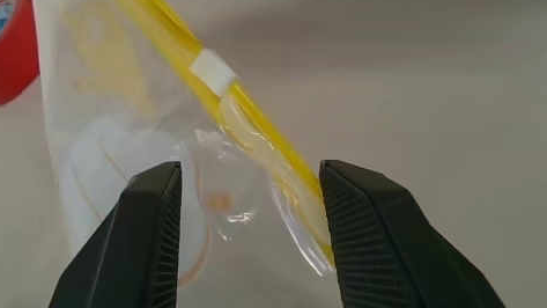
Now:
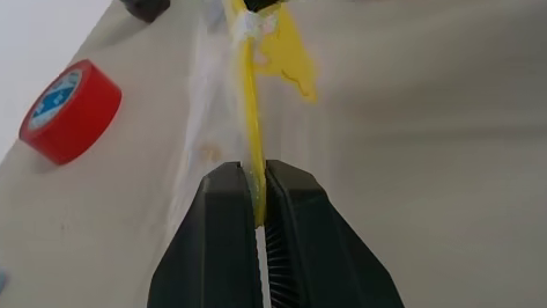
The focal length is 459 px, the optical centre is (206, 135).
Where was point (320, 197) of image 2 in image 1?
on the gripper
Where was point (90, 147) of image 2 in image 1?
[26, 89]
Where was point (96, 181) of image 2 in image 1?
[26, 130]
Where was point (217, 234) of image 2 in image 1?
on the gripper
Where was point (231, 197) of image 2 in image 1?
on the gripper
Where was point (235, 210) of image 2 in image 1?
on the gripper
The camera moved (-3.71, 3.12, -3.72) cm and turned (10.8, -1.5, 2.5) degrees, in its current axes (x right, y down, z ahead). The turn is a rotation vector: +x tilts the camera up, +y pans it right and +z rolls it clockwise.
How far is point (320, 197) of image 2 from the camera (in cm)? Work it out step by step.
In image 1: it moves with the camera, so can't triangulate
Estimated depth ~ 7.7 cm
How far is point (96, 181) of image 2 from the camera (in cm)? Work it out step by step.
In image 1: (26, 130)
Lens distortion: small
Without the rotation = (26, 130) rotated by (-10.8, 1.5, -2.5) degrees = (39, 225)
Shift in x = 39 - 96 = -57 px
Pixels from centre = 39 - 206 = -167 px
Depth = (focal length * move right - pixels from centre * move ahead) / shift = (459 * (-3.71) - (-167) * (-3.72)) / (-57) = (-1702.89 - 621.24) / (-57) = -2324.13 / (-57) = 40.8 cm
